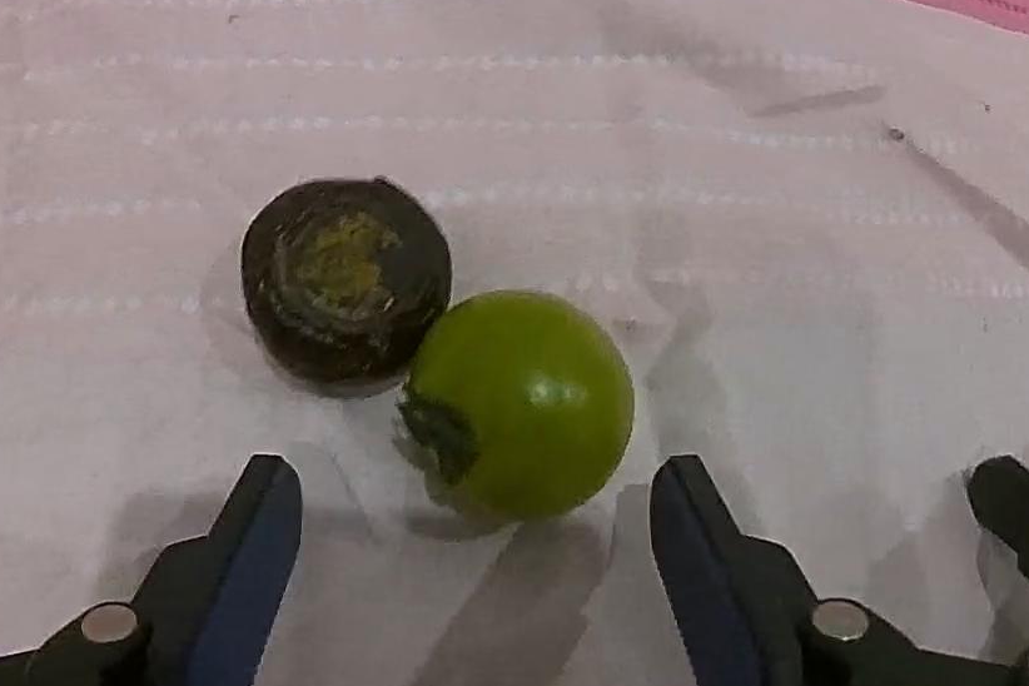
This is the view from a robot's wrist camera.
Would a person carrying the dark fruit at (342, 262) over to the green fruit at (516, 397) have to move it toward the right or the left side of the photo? right
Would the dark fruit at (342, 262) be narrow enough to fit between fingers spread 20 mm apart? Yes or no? no
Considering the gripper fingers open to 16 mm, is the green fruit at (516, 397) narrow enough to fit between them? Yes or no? no
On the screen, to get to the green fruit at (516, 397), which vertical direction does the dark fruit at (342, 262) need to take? down
